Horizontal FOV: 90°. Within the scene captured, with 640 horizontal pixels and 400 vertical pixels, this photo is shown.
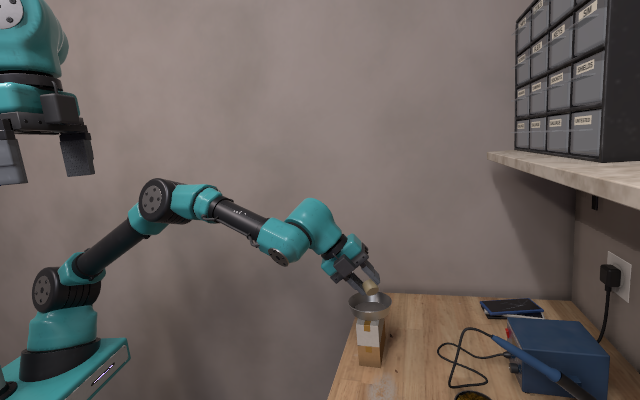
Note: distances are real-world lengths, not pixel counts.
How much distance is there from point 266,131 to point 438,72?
1.778 ft

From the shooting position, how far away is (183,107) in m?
1.121

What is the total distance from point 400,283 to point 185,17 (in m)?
1.111

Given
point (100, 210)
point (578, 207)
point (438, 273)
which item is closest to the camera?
point (578, 207)

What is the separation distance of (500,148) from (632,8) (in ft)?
1.657

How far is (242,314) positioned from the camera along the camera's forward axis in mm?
1218

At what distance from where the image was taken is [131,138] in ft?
3.966

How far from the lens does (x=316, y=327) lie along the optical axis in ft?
3.731

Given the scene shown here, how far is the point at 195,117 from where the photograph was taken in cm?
111.5

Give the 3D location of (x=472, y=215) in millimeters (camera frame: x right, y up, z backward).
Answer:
(437, -44, -921)

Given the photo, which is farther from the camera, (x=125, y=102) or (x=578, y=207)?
(x=125, y=102)

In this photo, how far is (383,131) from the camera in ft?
3.106

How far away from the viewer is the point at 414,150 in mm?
932

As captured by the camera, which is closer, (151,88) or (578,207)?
(578,207)

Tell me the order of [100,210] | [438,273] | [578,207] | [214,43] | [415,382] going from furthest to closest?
1. [100,210]
2. [214,43]
3. [438,273]
4. [578,207]
5. [415,382]

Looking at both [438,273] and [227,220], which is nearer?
[227,220]

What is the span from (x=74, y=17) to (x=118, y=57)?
23.5cm

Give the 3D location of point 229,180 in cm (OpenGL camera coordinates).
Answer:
(-31.7, 6.8, -112.4)

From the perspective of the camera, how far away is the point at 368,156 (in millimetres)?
973

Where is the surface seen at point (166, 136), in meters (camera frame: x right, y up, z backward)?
(-0.556, 0.230, -1.163)

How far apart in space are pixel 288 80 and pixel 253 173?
32.3cm

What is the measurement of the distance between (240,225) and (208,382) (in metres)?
1.002

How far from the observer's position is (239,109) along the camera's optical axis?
41.84 inches
